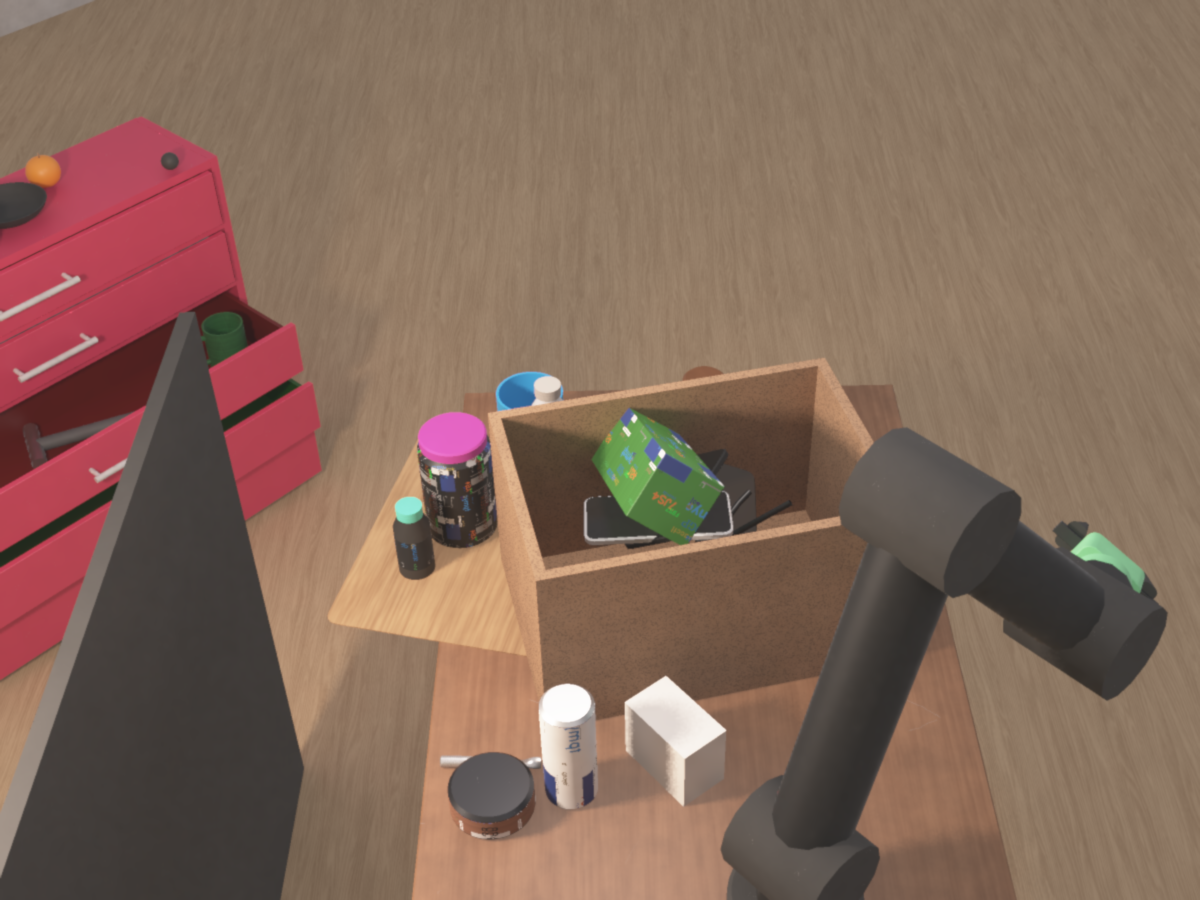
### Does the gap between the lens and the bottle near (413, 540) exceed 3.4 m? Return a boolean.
false

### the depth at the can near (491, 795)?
1.48 m

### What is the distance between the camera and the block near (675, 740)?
1.47 m

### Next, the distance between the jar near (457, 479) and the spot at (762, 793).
0.55 m

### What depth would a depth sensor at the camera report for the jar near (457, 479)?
1.71 m

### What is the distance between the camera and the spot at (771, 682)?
1.62 m

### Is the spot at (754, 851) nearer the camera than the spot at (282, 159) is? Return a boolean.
true

